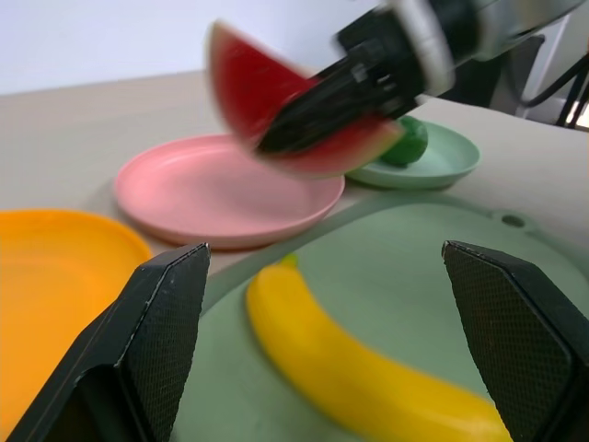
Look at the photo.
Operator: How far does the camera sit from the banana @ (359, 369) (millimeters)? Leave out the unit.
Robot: 161
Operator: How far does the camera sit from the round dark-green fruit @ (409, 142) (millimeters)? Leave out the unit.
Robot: 386
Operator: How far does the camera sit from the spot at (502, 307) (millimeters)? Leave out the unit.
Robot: 73
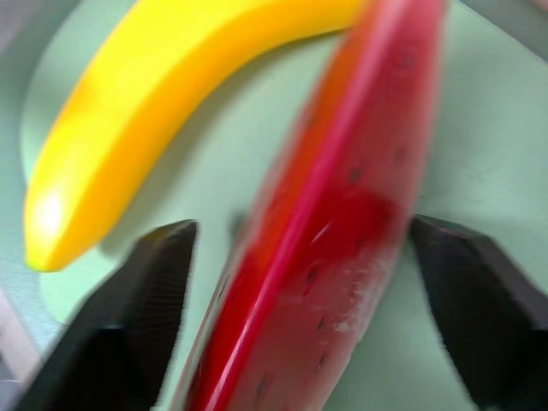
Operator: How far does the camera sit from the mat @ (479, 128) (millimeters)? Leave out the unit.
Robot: 104
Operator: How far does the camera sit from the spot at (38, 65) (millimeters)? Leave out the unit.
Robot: 148
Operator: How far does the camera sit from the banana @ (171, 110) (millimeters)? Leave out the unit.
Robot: 112
